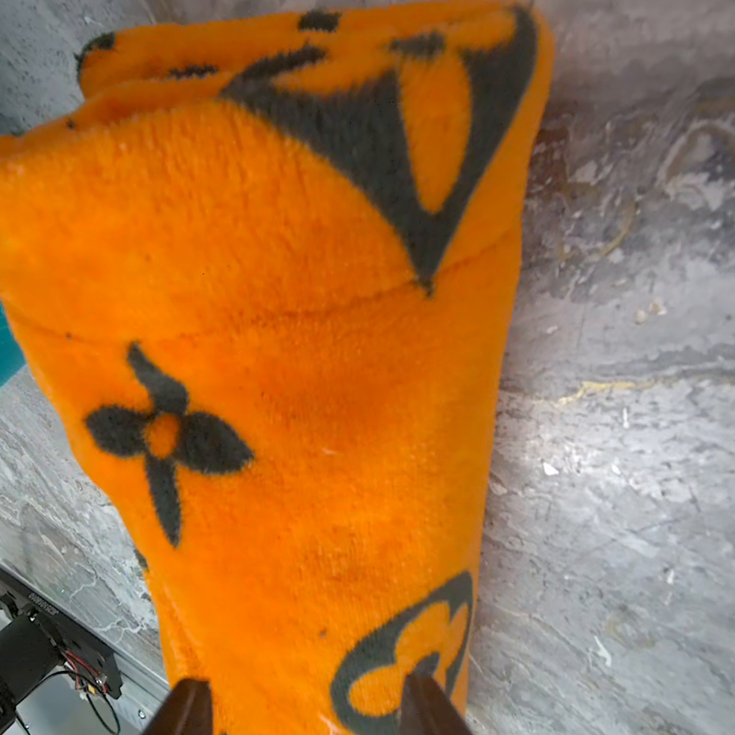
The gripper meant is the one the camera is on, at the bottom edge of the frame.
Exercise: find the lateral displacement from the fingertips to the fabric at x=281, y=358.
About 0.8 cm to the left.
How far does the hand have to reach forward to get level with the fabric at x=281, y=358?
I'd say 2.9 cm.
In the gripper's own coordinates, how far up or down is the fabric at x=281, y=358 from its approach axis?
Target offset 5.3 cm up.
